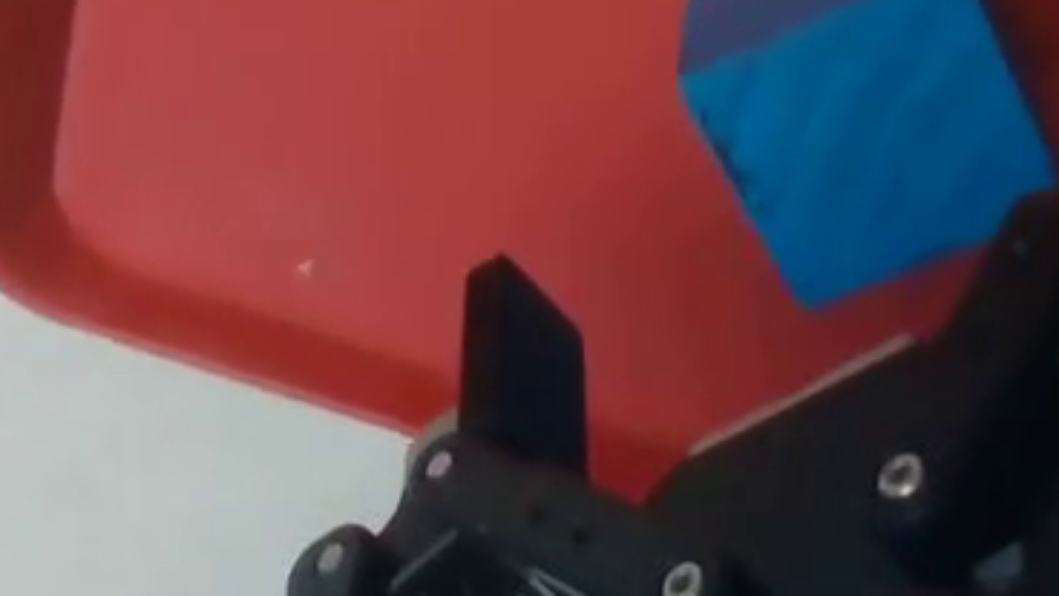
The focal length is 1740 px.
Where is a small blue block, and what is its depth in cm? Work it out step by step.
Location: (847, 84)
Edges: (715, 145), (993, 34)
Size in pixels = sqrt((993 - 715)^2 + (145 - 34)^2) = 299 px
True size ≈ 4.7 cm
Depth = focal length * true size / size in pixels = 1740 * 4.7 / 299 = 27.4 cm
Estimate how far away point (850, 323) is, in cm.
36.4
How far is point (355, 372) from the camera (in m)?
0.383
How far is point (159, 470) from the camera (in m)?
0.414
